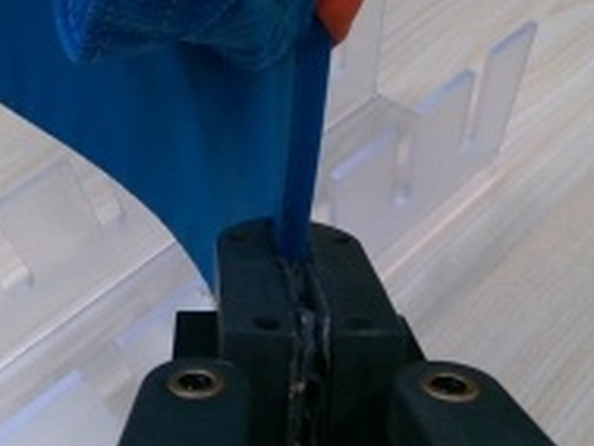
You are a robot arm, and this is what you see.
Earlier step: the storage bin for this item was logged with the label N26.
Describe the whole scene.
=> A black two-jawed gripper is closed on the edge of a blue fabric item, with a bit of orange showing near the top. Behind it, clear slotted panels stand on a pale surface with a wood-grain look.
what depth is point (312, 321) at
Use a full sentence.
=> From where the picture was taken, point (312, 321) is about 3.5 inches away.
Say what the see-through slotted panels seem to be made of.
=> They seem to be made of clear plastic, such as acrylic.
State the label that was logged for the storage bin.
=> N26
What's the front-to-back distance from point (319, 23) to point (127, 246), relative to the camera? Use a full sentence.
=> Depth-wise, point (127, 246) exceeds point (319, 23) by 6.4 inches.
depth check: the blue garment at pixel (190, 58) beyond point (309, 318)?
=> Yes
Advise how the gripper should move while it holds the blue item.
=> Keep a steady grip on the edge and move slowly so the fabric doesn't slip or snag.
